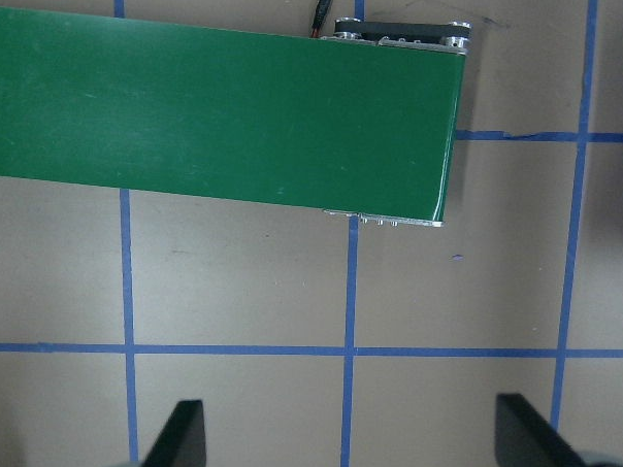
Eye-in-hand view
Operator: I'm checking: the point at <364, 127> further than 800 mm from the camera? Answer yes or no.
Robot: No
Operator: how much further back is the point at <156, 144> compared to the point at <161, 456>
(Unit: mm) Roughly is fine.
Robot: Around 318 mm
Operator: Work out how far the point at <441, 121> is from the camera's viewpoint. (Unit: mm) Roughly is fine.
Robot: Around 428 mm
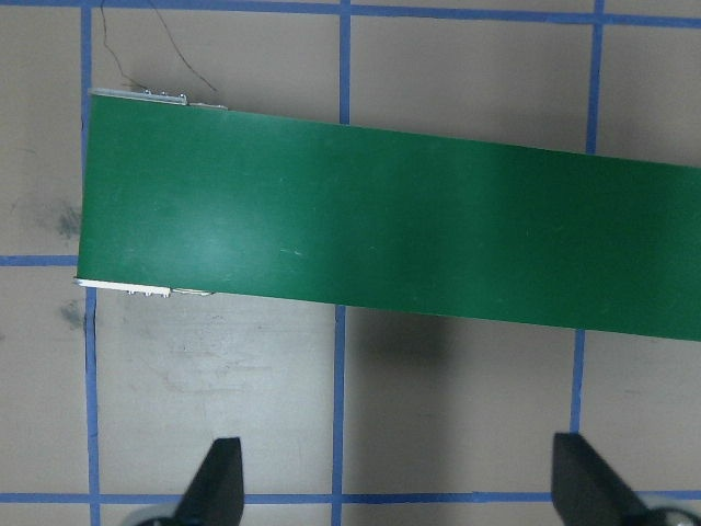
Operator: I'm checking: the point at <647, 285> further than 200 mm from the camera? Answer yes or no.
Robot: Yes
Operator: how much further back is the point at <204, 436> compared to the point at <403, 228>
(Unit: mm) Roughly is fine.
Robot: Around 77 mm
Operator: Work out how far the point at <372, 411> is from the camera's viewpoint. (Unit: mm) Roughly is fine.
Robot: Around 510 mm
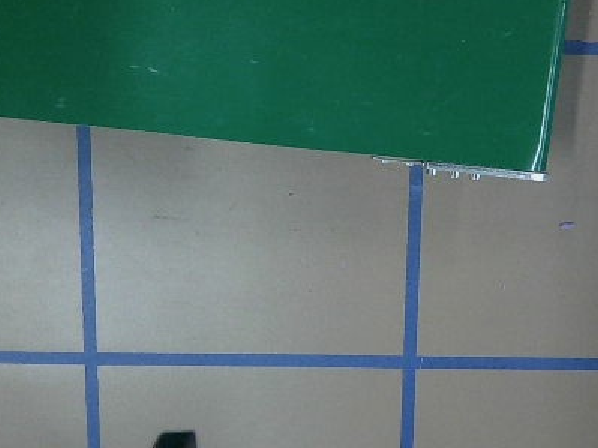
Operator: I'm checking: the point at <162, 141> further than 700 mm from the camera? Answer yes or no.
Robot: No
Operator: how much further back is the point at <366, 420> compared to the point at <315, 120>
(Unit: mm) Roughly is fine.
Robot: Around 118 mm
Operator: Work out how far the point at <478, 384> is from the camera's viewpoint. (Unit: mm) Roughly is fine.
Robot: Around 541 mm
